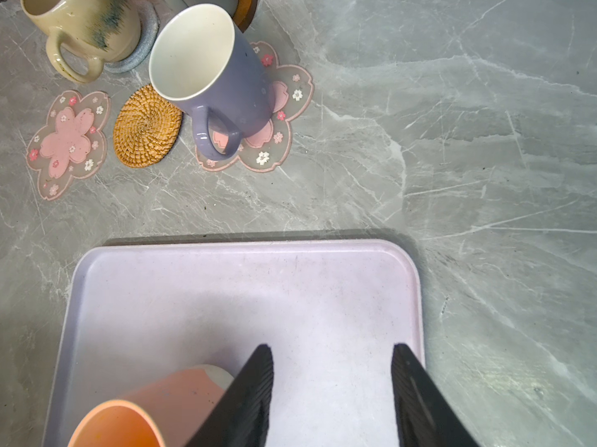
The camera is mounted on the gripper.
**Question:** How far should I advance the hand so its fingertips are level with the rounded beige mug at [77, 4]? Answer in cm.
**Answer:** 29.7 cm

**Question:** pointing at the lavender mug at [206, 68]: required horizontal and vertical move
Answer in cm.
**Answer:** Left by 13.2 cm, then up by 7.4 cm

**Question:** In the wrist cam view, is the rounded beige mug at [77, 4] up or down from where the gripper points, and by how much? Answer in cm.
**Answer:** Up by 13.2 cm

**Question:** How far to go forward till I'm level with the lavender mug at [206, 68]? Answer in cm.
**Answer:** 25.1 cm

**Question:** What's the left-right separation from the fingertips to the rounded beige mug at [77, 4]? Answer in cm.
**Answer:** Left by 28.2 cm

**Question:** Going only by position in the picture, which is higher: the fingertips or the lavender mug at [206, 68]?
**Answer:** The lavender mug at [206, 68]

